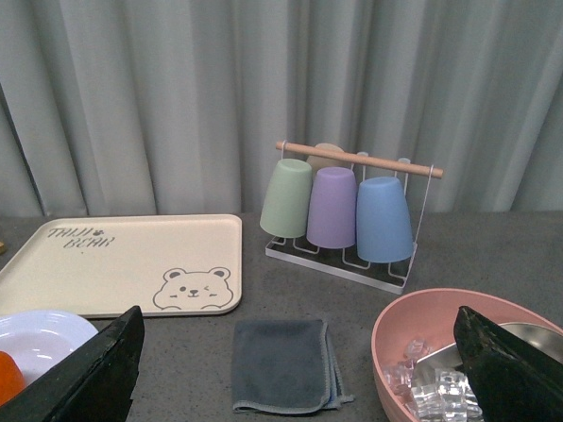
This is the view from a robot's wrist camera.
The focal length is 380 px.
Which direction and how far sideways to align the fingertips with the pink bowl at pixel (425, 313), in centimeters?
17.7 to the right

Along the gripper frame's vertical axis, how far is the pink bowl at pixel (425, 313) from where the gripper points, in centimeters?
22.3 down

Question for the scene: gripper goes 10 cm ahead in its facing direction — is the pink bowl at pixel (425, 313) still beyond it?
Yes

